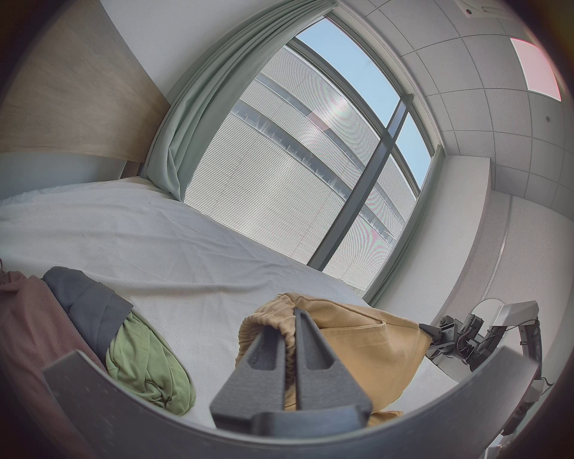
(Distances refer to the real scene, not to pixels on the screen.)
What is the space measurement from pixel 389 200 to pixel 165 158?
2095mm

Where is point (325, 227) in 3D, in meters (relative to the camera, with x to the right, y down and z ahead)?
(0.376, -0.023, 1.481)

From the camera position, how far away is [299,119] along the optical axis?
106.5cm

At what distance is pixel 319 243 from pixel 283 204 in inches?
21.90

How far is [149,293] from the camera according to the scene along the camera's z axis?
0.225m

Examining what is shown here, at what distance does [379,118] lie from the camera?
4.420ft

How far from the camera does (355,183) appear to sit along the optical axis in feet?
4.830

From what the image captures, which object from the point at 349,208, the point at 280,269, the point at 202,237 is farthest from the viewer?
the point at 349,208

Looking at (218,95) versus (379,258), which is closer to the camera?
(218,95)

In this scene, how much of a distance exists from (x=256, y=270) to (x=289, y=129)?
1.042 meters

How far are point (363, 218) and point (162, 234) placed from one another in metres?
1.617

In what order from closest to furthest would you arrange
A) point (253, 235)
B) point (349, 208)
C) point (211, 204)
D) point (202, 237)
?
point (202, 237) < point (211, 204) < point (253, 235) < point (349, 208)

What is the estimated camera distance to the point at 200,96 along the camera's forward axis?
63.5cm

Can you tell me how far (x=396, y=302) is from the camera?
156.3cm

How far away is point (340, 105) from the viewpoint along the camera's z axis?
1.163 meters

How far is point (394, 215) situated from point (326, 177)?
109.5 centimetres

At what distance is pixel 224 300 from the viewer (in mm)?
358

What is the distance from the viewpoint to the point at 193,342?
8.18 inches

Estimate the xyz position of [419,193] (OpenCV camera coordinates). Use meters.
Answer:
(1.962, -0.535, 1.829)

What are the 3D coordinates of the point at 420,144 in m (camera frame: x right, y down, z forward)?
(1.988, -1.268, 1.673)

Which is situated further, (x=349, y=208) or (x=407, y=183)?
(x=407, y=183)

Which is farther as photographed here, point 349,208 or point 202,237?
point 349,208

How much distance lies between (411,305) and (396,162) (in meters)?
1.743
